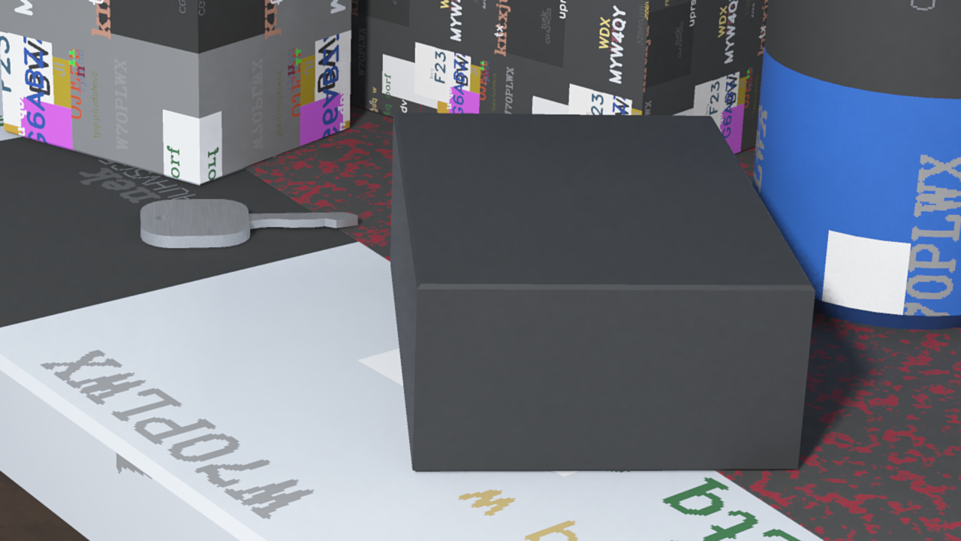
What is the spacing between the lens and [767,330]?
426 mm

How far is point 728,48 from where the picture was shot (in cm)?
61.2

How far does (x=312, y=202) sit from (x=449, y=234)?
0.465 ft

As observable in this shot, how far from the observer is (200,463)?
0.434 meters

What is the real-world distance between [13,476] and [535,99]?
0.199m

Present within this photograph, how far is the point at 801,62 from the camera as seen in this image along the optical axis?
0.499 m

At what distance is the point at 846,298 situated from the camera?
50.6cm

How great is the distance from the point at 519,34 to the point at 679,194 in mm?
150

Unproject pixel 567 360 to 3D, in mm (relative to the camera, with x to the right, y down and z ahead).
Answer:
(17, 18, 425)

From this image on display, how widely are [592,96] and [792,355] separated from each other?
18.4 centimetres

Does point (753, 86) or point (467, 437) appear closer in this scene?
point (467, 437)

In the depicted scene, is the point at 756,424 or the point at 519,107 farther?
the point at 519,107

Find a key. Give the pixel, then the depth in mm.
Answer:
[220,222], 554 mm

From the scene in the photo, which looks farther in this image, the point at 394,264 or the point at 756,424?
the point at 394,264

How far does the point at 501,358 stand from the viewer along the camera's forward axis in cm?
42.4

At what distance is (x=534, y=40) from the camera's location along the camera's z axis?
607mm

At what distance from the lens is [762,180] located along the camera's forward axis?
0.522 meters

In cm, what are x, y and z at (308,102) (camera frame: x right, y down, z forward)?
(-4.9, -4.8, 62.1)
